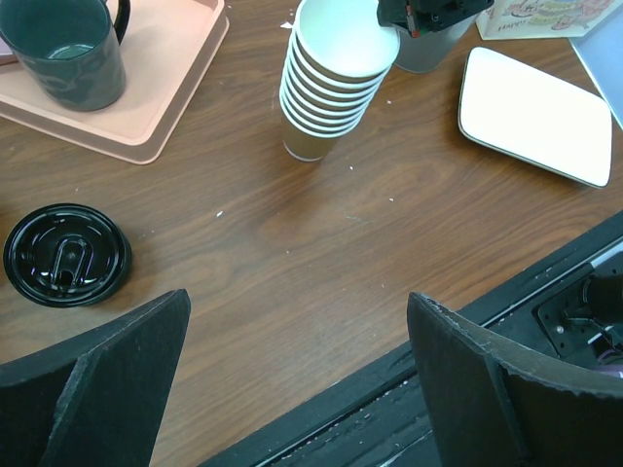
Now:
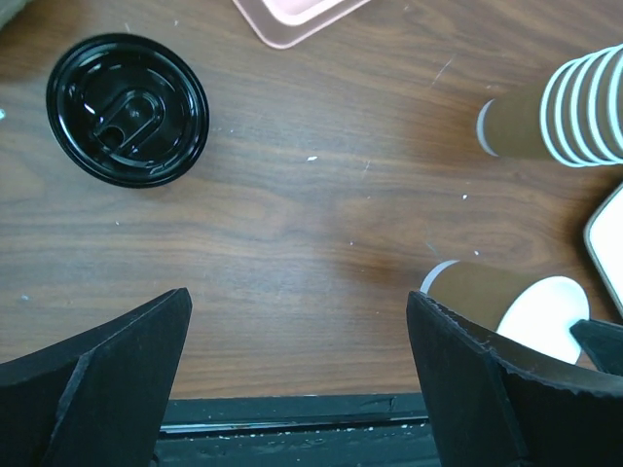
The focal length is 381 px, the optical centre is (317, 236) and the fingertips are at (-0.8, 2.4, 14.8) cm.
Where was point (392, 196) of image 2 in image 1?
[295, 201]
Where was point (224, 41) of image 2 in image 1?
[114, 180]
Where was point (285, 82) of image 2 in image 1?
[169, 178]
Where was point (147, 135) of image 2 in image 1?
[87, 264]
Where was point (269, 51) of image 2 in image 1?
[146, 167]
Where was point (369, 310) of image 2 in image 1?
[336, 291]
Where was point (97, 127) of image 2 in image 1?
[53, 278]
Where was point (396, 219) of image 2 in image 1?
[309, 214]
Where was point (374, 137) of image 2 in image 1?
[254, 172]
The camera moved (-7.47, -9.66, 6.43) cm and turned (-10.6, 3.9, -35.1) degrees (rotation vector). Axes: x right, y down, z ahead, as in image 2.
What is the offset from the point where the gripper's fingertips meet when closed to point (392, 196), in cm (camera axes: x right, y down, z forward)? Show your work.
In image 1: (295, 201)
Lens distortion: small
With the camera's turn undone = (295, 201) rotated by (10.6, -3.9, 35.1) degrees = (316, 117)
Parallax in y = 117 - 196 = -79 px
Pixels from centre = 117 - 236 = -119 px
Depth = (focal length * move down - pixels from centre * move ahead) / parallax = (381 * (-9.66) - (-119) * 6.43) / (-79) = (-3680.46 - (-765.17)) / (-79) = -2915.29 / (-79) = 36.9 cm
Right of the camera = (x - centre x) * depth / focal length = (392 - 317) * 36.9 / 381 = 7.3 cm
Down from the camera = (y - centre y) * depth / focal length = (196 - 236) * 36.9 / 381 = -3.9 cm
From the fingertips = (right, down, depth) - fingertips = (7.3, -3.9, 36.9) - (-0.8, 2.4, 14.8) = (8.1, -6.3, 22.1) cm
Between the fingers? no
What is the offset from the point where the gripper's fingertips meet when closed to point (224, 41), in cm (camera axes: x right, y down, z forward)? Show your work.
In image 1: (114, 180)
Lens distortion: small
With the camera's turn undone = (114, 180) rotated by (10.6, -3.9, 35.1) degrees = (164, -24)
Parallax in y = -24 - 41 = -65 px
Pixels from centre = -24 - 236 = -260 px
Depth = (focal length * move down - pixels from centre * move ahead) / parallax = (381 * (-9.66) - (-260) * 6.43) / (-65) = (-3680.46 - (-1671.8)) / (-65) = -2008.66 / (-65) = 30.9 cm
Right of the camera ~ -7.7 cm
Down from the camera ~ -16.0 cm
From the fingertips = (right, down, depth) - fingertips = (-7.7, -16.0, 30.9) - (-0.8, 2.4, 14.8) = (-6.9, -18.4, 16.1) cm
Between the fingers? no
